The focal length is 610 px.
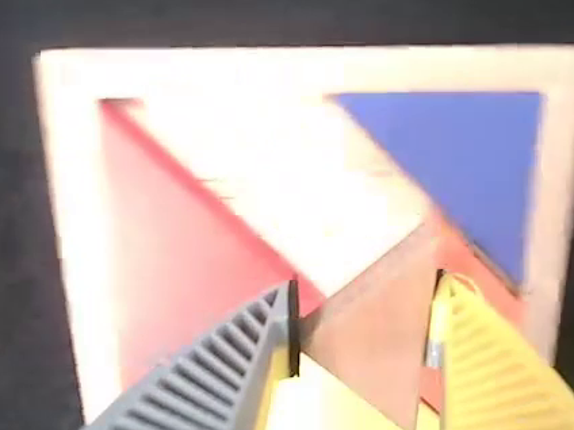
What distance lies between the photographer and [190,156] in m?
0.143

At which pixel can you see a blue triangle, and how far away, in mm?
[466,161], 143 mm

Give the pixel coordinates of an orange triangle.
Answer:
(371,357)

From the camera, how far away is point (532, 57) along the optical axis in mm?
135

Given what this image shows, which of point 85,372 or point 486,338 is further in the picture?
point 85,372

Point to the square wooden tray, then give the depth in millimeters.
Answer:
(318, 68), 137 millimeters

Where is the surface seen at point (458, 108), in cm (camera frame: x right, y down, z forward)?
(3.9, -2.4, 13.9)

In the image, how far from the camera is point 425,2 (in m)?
0.136

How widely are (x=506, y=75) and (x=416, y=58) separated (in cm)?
2.1

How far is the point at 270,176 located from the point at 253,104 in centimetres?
1.7

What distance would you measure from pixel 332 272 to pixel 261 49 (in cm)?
5.6

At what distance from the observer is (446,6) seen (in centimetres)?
13.7

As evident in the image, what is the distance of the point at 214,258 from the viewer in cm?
14.9

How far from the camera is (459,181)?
0.144 metres

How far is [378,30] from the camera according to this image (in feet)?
0.454

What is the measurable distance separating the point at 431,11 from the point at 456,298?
65 mm

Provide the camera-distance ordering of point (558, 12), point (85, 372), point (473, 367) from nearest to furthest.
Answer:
point (473, 367) < point (558, 12) < point (85, 372)

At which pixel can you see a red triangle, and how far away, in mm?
(183, 257), 149 mm

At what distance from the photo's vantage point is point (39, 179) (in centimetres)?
14.9

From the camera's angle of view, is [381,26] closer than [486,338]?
No

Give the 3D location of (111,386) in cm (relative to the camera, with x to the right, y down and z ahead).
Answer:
(-4.4, 4.3, 16.0)
